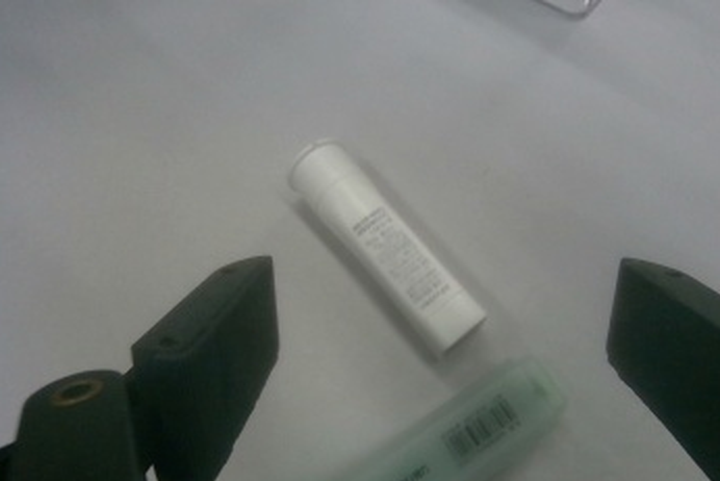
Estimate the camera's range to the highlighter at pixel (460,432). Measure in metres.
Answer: roughly 0.135 m
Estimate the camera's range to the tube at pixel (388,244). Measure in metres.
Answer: roughly 0.154 m
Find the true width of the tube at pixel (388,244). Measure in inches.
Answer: roughly 0.8 in
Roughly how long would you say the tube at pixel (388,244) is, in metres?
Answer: roughly 0.086 m
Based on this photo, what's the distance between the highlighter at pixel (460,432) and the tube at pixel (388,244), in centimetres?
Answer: roughly 6.3 cm
